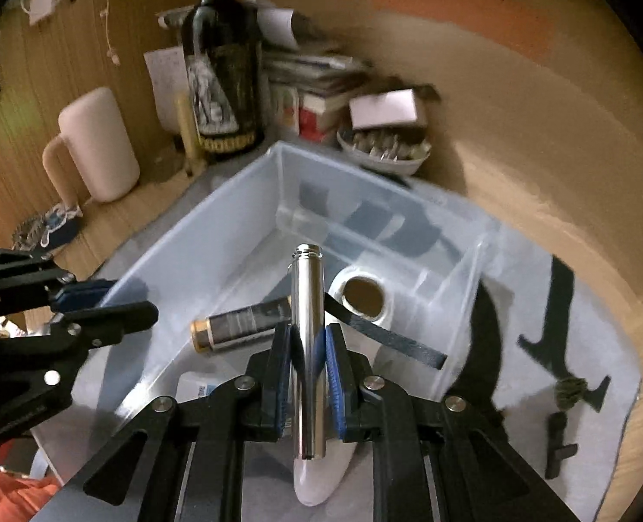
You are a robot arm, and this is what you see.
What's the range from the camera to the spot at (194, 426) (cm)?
6.0 cm
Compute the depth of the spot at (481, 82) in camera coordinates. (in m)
0.205 m
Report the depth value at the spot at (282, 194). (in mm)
217 mm
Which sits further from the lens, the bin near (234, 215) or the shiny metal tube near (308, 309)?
The bin
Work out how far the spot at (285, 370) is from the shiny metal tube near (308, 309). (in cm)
3.5 cm
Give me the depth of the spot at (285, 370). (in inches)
3.5 in
